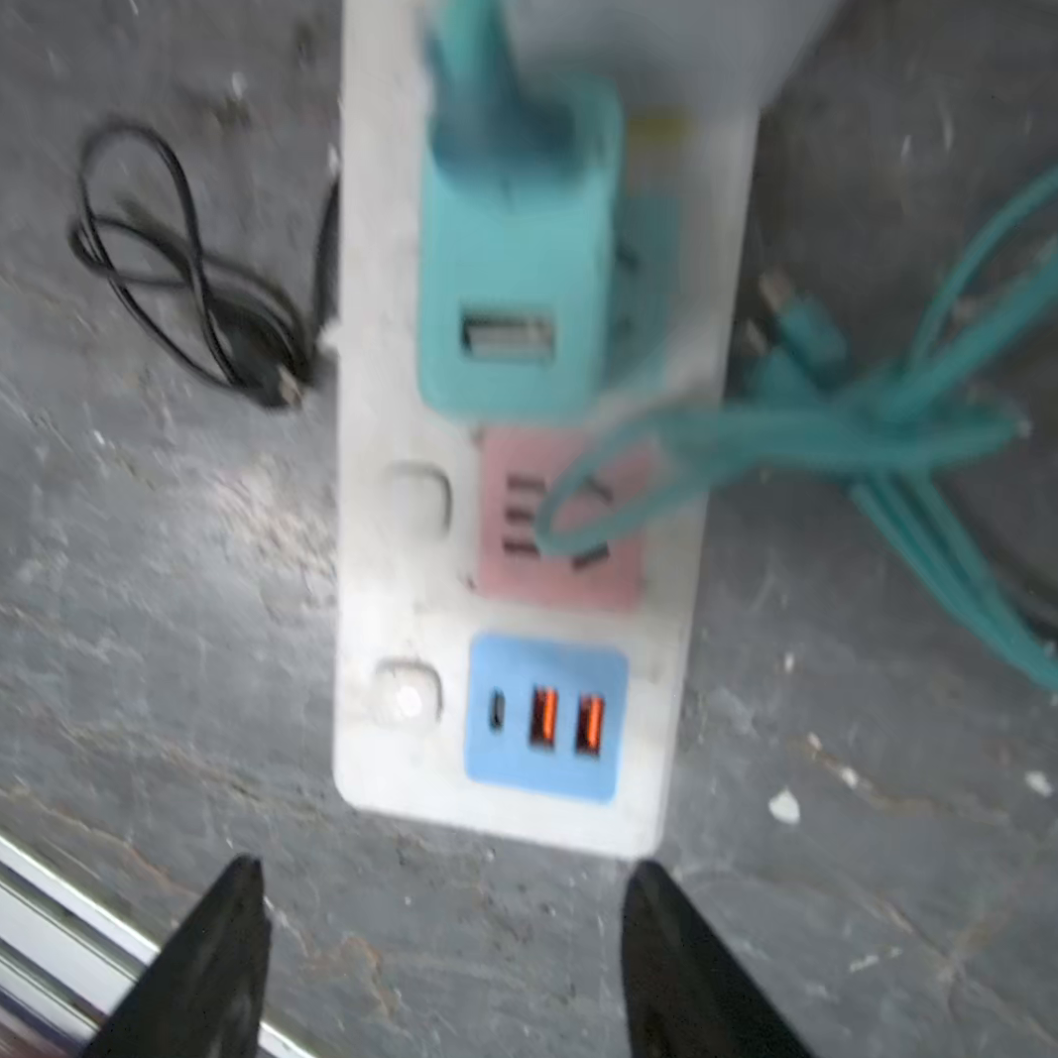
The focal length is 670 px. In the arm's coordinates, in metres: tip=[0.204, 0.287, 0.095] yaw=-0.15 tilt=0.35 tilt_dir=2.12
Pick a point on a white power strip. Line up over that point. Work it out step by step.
White power strip: pixel (375, 323)
Spot straight below the gripper: (498, 697)
Offset right in the image ≈ -0.027 m
Offset up in the image ≈ 0.076 m
Image right, in the arm's axes = (cos(yaw), sin(yaw)) = (cos(-0.15), sin(-0.15)) = (0.989, -0.149)
Image up, in the arm's axes = (-sin(yaw), cos(yaw)) = (0.149, 0.989)
Move = offset right * image right + offset up * image up = -0.027 * (0.989, -0.149) + 0.076 * (0.149, 0.989) = (-0.015, 0.079) m
Goal = tip + move = (0.204, 0.287) + (-0.015, 0.079) = (0.189, 0.366) m
Length of the move = sqrt((-0.015)^2 + 0.079^2) = 0.080 m
Lined up already (within 0.02 m)? 0.080 >= 0.02, so no
